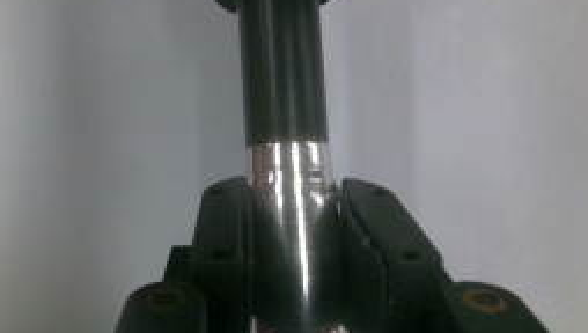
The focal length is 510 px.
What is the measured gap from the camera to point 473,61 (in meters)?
0.161

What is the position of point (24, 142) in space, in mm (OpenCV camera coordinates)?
(-83, -8, 148)

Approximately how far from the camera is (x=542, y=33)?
0.163 meters

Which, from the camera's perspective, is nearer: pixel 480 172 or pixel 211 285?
pixel 211 285

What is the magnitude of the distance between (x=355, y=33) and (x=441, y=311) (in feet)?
0.359

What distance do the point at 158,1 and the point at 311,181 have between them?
0.097 meters

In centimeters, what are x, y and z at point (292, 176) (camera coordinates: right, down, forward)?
(0.0, 0.2, 8.8)

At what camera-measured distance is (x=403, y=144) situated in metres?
0.157

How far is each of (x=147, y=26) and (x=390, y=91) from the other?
77mm

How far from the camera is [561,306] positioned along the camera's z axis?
15.6 centimetres

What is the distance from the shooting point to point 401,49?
0.523 feet

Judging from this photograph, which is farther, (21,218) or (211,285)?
(21,218)

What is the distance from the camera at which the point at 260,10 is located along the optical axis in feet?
0.293

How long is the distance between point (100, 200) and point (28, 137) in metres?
0.030

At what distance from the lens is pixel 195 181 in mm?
151

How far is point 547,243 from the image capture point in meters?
0.157

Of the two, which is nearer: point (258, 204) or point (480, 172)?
point (258, 204)

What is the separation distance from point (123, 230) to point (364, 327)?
94 millimetres

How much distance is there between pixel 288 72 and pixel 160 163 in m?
0.074

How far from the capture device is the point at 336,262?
0.087 meters

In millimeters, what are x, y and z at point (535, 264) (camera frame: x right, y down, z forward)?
(72, 30, 156)
